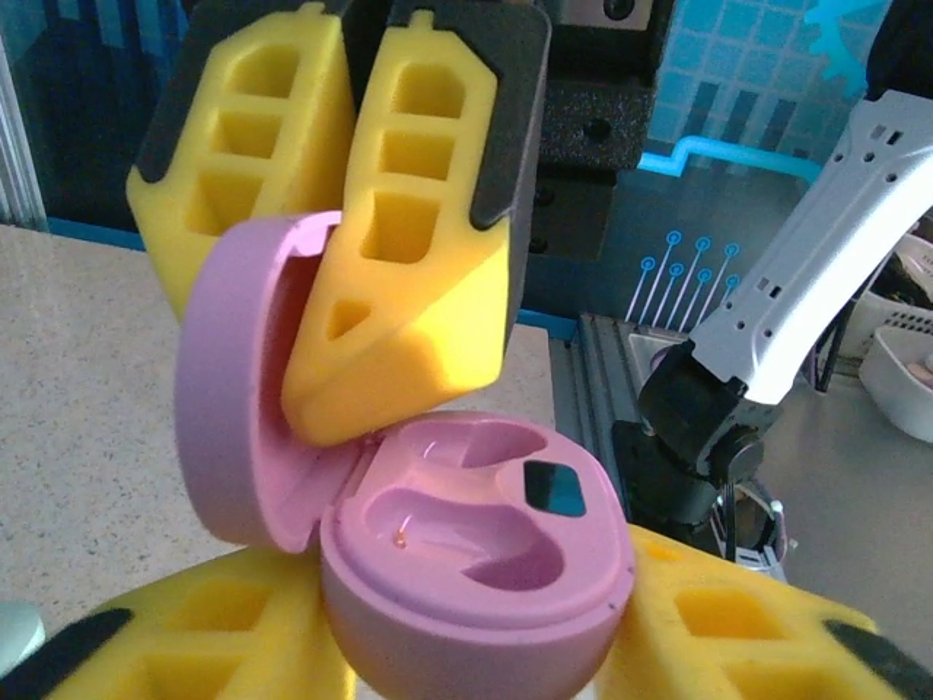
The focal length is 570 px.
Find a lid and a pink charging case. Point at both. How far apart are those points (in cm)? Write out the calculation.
Lid: pixel (260, 487), depth ≈ 6.0 cm
Pink charging case: pixel (510, 553), depth ≈ 6.8 cm
Gap in the image plane ≈ 2.9 cm
Depth gap = 6.8 - 6.0 = 0.8 cm
Straight-line distance = √(gap in the image plane² + depth gap²) = √(2.9² + 0.8²) = 3.0 cm
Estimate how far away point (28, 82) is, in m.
0.639
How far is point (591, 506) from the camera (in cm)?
7.4
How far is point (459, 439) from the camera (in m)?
0.093
